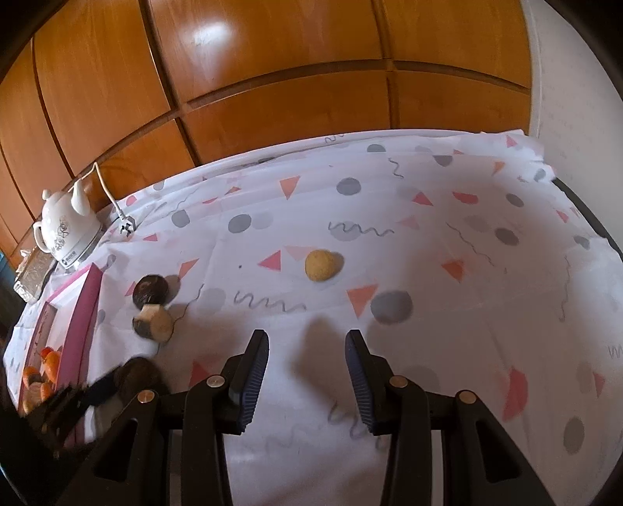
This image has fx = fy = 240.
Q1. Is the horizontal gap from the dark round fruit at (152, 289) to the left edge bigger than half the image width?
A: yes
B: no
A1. B

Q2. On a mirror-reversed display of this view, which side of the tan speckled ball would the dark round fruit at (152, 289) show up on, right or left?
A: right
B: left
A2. A

